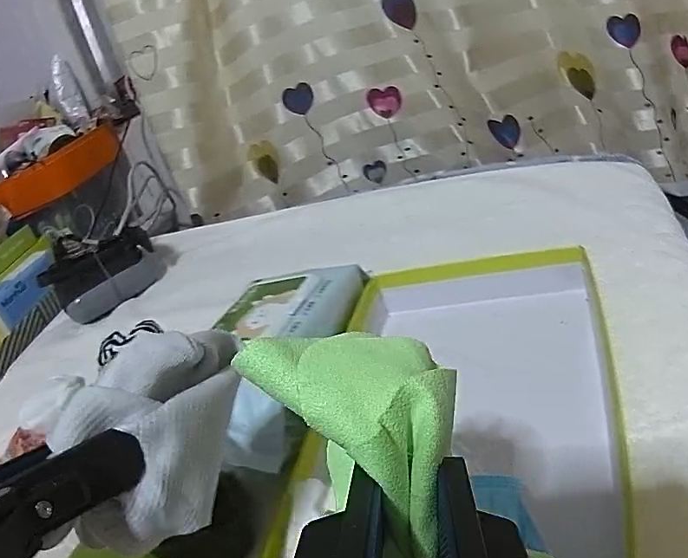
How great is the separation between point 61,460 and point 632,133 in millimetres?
762

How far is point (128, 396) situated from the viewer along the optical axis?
157 mm

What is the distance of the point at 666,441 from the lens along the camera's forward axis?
0.710 ft

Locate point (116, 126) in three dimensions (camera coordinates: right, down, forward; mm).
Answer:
(-450, -306, 960)

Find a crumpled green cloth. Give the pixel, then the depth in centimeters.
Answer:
(381,392), 12.0 centimeters

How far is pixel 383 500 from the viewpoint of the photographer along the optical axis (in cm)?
10.8

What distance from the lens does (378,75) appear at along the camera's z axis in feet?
2.417

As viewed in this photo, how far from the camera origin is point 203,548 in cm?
23.5

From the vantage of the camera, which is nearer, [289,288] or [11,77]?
[289,288]

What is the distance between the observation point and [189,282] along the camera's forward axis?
23.38 inches

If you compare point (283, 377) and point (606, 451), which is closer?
point (283, 377)

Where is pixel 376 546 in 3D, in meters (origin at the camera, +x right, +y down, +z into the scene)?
(0.005, 0.046, 0.085)

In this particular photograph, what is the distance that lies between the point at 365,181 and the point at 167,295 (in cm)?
35.5

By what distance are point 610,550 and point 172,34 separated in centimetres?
77.8

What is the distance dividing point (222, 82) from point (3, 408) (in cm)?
54.2

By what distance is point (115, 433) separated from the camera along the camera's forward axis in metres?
0.146

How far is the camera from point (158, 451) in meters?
0.150
